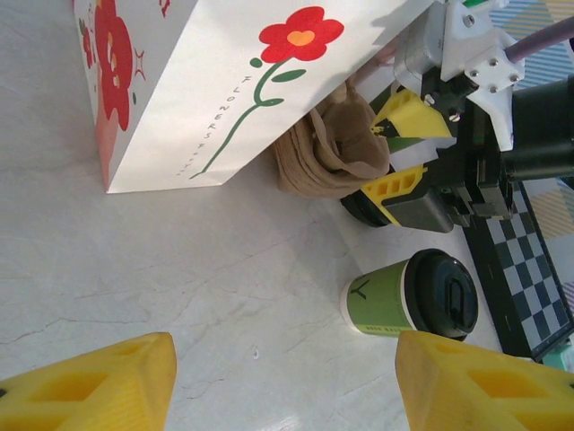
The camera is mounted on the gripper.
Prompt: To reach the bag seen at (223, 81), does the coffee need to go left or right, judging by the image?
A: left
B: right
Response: A

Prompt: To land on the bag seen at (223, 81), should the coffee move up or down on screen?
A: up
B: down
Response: A

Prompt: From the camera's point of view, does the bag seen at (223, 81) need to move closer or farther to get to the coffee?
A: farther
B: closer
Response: A

